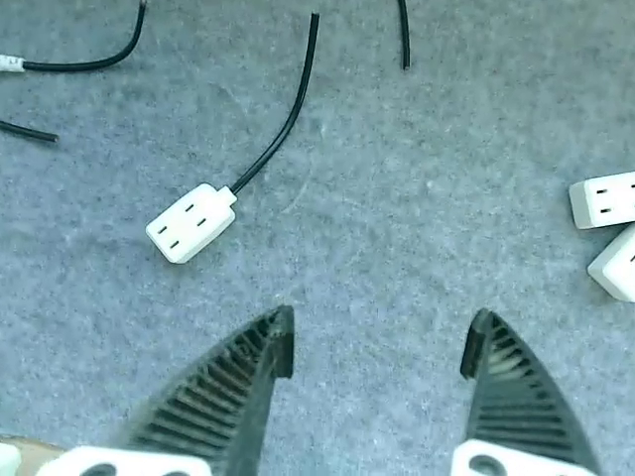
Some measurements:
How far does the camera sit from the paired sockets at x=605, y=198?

Close to 27.5 cm.

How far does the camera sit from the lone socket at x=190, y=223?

Close to 28.1 cm.

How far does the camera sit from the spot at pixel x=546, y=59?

Close to 29.7 cm.

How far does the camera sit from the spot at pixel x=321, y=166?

Close to 29.9 cm.

